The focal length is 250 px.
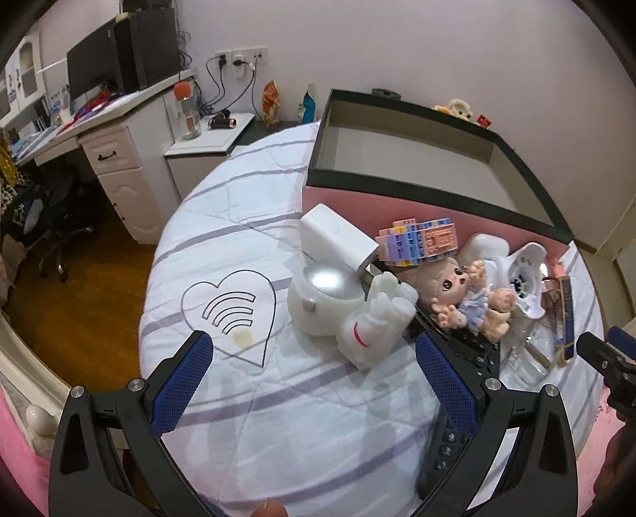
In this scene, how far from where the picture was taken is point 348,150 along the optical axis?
27.4 centimetres

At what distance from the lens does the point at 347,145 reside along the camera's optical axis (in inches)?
11.16

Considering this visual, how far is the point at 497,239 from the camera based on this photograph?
0.501 ft

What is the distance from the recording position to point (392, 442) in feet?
0.342

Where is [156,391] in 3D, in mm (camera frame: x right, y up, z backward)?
(-52, -43, -61)

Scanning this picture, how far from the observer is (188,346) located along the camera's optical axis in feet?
0.298

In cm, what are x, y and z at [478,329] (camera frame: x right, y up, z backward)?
(10.2, -4.2, -12.1)

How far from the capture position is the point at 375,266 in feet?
0.495

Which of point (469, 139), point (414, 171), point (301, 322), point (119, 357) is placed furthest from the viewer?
point (119, 357)

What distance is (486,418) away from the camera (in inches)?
1.84

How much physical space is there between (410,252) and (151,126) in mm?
1000

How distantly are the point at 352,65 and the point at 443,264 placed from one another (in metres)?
1.084

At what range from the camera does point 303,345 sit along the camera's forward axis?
0.456 feet

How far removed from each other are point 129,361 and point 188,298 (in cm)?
97.4

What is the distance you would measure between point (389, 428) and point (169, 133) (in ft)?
3.768

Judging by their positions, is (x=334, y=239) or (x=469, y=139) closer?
(x=334, y=239)

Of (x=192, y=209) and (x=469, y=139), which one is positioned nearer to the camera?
(x=192, y=209)
